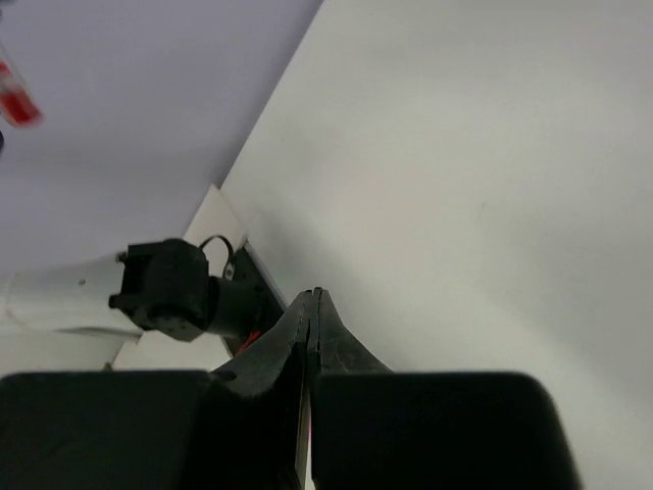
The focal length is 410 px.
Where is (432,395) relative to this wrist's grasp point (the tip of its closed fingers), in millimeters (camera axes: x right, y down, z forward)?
(14, -7, -117)

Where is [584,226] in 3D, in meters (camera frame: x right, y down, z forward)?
(0.155, -0.013, 0.242)

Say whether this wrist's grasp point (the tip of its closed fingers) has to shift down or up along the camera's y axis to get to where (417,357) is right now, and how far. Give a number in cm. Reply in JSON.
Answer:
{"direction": "down", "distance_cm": 6.2}

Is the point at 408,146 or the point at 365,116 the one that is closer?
the point at 408,146

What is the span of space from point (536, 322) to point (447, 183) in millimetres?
131

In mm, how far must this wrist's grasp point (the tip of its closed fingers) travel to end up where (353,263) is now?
230

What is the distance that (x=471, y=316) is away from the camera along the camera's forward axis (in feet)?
0.906

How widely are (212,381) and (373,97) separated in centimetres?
43.6

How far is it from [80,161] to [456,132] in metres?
0.523

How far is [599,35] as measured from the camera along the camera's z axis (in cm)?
27.1

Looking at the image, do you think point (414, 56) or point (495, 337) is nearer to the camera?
point (495, 337)

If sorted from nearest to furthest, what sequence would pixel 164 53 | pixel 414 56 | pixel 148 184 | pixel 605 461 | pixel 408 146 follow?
pixel 605 461 → pixel 408 146 → pixel 414 56 → pixel 164 53 → pixel 148 184

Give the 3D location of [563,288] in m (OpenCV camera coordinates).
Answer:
(0.141, 0.024, 0.239)

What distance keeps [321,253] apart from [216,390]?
38.0cm

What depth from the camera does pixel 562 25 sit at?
294mm

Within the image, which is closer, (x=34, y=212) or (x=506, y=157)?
(x=506, y=157)

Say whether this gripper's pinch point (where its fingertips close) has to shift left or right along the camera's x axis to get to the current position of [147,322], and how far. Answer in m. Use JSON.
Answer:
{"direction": "left", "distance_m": 0.156}

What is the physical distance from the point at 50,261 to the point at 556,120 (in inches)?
27.52

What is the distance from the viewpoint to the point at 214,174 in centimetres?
67.5

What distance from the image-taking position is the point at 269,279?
47.2 centimetres

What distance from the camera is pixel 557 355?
231 mm

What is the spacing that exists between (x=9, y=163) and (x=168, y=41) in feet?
0.890

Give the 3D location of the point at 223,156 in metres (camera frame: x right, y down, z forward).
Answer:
(-0.173, -0.151, 0.667)

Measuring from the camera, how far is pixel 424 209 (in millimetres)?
335

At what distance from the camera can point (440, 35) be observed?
1.263ft

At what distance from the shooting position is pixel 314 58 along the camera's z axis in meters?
0.554

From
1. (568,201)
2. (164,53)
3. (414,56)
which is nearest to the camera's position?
(568,201)
